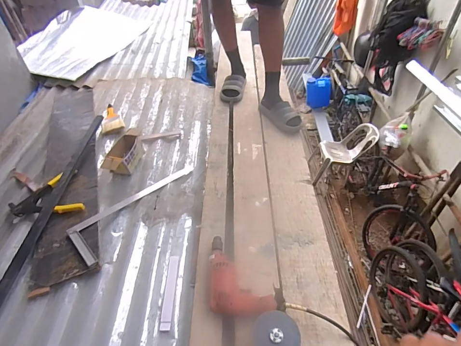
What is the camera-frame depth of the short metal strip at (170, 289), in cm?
86.0
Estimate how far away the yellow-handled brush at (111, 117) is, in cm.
144.8
